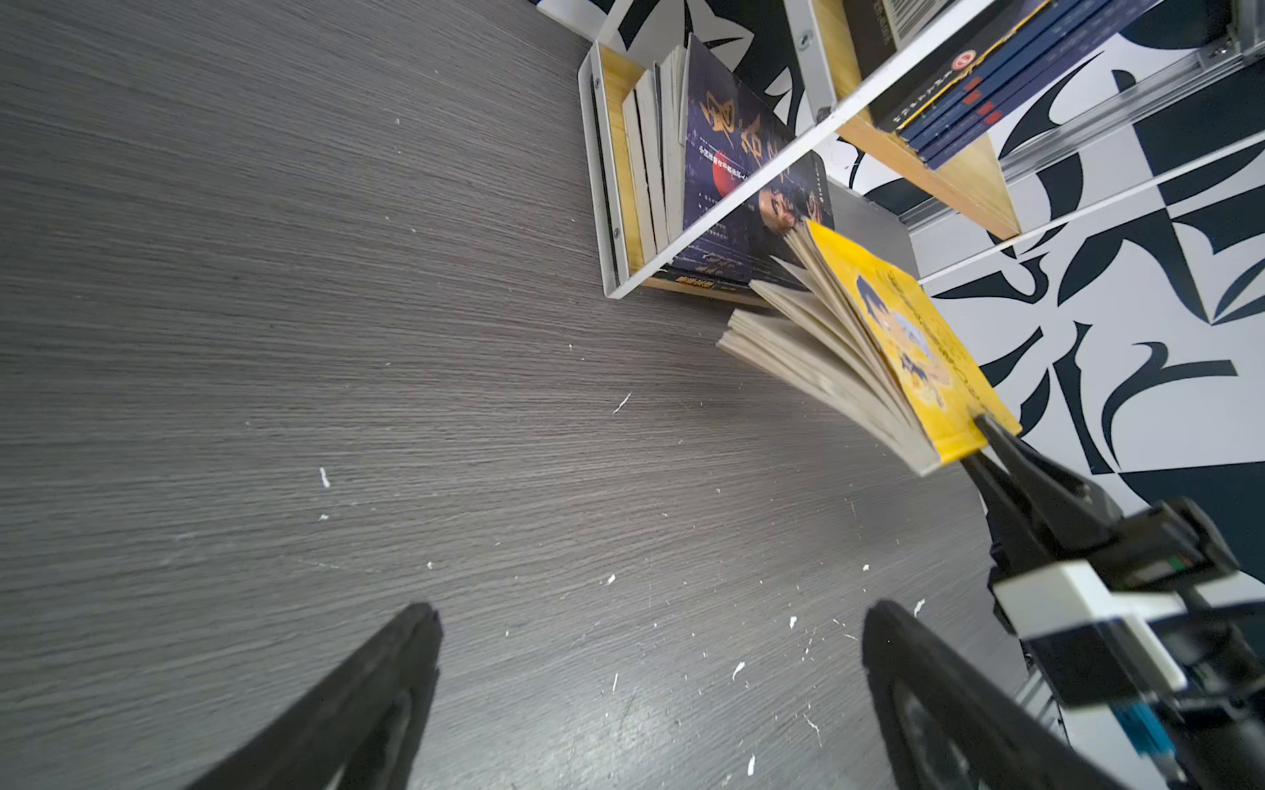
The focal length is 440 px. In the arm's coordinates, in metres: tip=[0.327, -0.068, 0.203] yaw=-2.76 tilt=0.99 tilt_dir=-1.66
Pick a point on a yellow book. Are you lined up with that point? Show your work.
Yellow book: at (863, 343)
Spot straight below the gripper: (443, 593)
Gap right in the picture ≈ 0.171 m
Gap up in the picture ≈ 0.122 m
Picture right, in the arm's axes = (cos(yaw), sin(yaw)) = (cos(-2.76), sin(-2.76)) = (-0.928, -0.372)
Picture up, in the arm's axes = (-sin(yaw), cos(yaw)) = (0.372, -0.928)
Move = gap right · picture right + gap up · picture up = 0.171 · (-0.928, -0.372) + 0.122 · (0.372, -0.928) = (-0.113, -0.177) m
Goal = tip + move = (0.327, -0.068) + (-0.113, -0.177) = (0.214, -0.245) m
Length of the move = √((-0.113)² + (-0.177)²) = 0.210 m
Lined up (within 0.02 m)? 0.210 ≥ 0.02, so no
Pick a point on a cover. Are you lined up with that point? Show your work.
Cover: at (946, 388)
Spot straight below the gripper: (443, 593)
Gap right in the picture ≈ 0.241 m
Gap up in the picture ≈ 0.108 m
Picture right, in the arm's axes = (cos(yaw), sin(yaw)) = (cos(-2.76), sin(-2.76)) = (-0.928, -0.372)
Picture up, in the arm's axes = (-sin(yaw), cos(yaw)) = (0.372, -0.928)
Move = gap right · picture right + gap up · picture up = 0.241 · (-0.928, -0.372) + 0.108 · (0.372, -0.928) = (-0.183, -0.190) m
Goal = tip + move = (0.327, -0.068) + (-0.183, -0.190) = (0.144, -0.258) m
Length of the move = √((-0.183)² + (-0.190)²) = 0.264 m
Lined up (within 0.02 m)? 0.264 ≥ 0.02, so no
